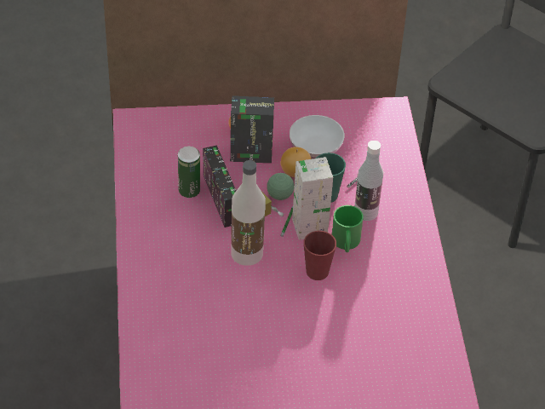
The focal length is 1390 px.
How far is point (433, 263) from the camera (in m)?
3.285
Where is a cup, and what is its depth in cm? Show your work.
Pixel: (318, 254)
Opposite edges: (319, 231), (319, 279)
Size in pixels = 279 - 231 = 48 px
Real size ≈ 11.4 cm
Depth = focal length · real size / size in pixels = 1390 · 11.4 / 48 = 330.1 cm
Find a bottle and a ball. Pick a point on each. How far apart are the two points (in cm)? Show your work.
Bottle: at (370, 182), depth ≈ 326.9 cm
Ball: at (280, 186), depth ≈ 335.7 cm
Offset in the image plane ≈ 21.0 cm
Depth offset = 335.7 - 326.9 = 8.8 cm
Total distance = √(offset in the image plane² + depth offset²) = √(21.0² + 8.8²) = 22.8 cm
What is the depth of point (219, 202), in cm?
333.3
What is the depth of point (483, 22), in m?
5.221
